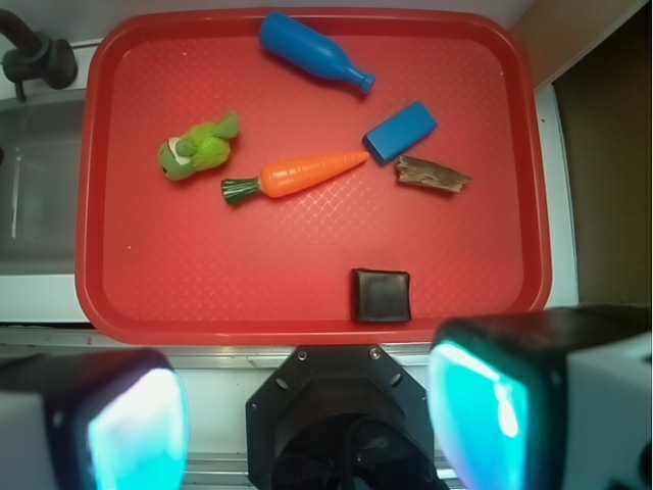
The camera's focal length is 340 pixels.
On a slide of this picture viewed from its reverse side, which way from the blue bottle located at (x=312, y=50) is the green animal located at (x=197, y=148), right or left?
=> right
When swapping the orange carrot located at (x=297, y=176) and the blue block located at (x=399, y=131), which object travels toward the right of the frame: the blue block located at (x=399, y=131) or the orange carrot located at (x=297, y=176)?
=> the orange carrot
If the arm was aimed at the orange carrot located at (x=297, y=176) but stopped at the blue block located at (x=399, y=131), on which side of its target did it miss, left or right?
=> right
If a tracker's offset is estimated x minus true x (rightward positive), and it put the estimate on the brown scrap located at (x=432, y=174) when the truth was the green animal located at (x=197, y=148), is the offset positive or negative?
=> positive
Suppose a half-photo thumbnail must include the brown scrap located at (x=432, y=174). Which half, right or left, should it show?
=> right
